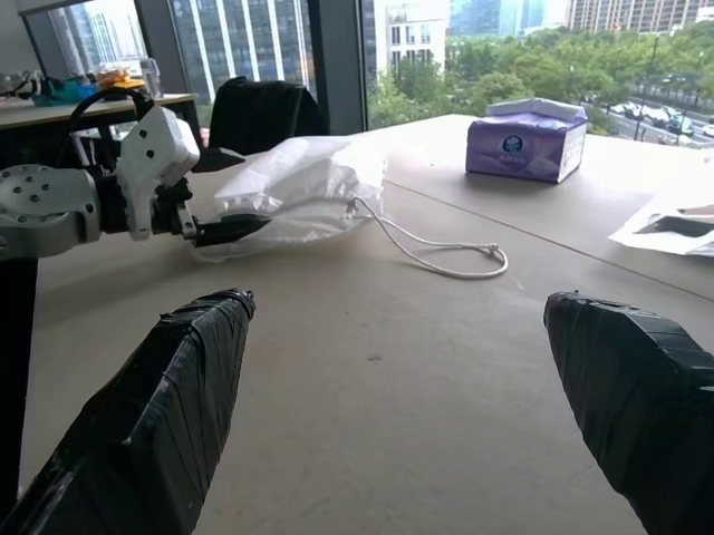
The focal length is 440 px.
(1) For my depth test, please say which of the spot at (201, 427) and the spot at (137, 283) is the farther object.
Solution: The spot at (137, 283)
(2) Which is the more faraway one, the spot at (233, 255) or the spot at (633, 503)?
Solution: The spot at (233, 255)
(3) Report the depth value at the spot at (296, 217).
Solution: 0.406 meters
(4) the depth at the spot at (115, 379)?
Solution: 0.064 meters
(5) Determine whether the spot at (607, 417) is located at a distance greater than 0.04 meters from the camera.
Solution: Yes
